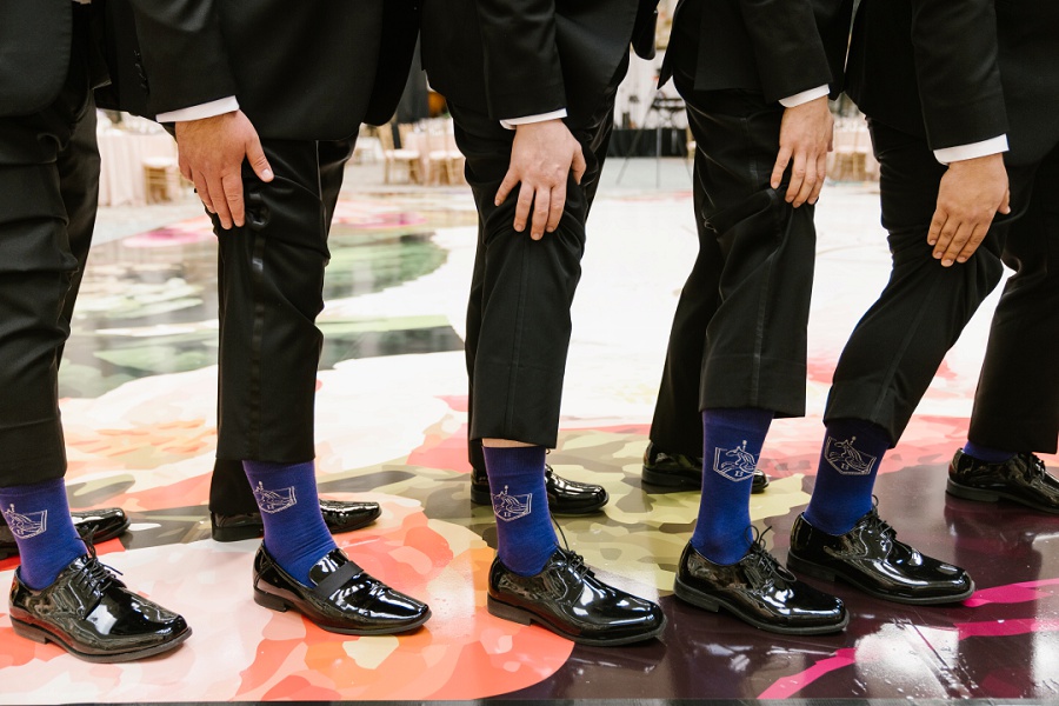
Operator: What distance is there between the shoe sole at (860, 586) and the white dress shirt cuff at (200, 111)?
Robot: Roughly 119 cm.
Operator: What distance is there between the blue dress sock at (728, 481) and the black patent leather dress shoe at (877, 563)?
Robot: Roughly 29 cm.
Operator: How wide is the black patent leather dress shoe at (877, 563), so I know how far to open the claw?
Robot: Roughly 11 cm.
